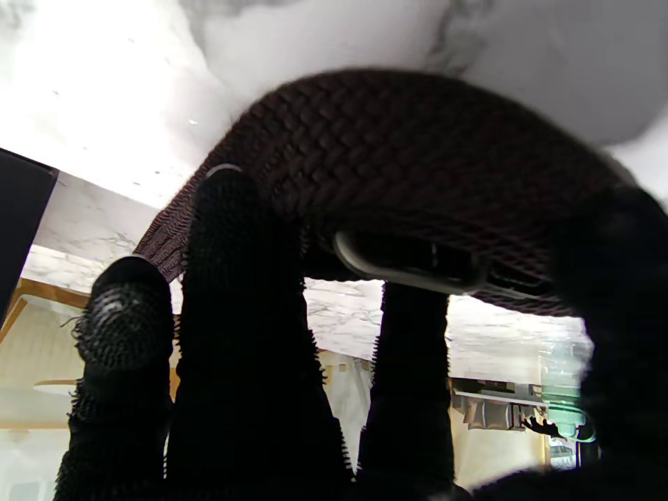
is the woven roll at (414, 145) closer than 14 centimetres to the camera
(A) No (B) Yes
B

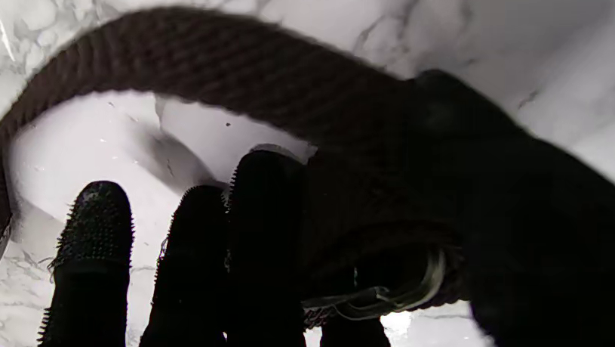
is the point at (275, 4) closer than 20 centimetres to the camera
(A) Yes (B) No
A

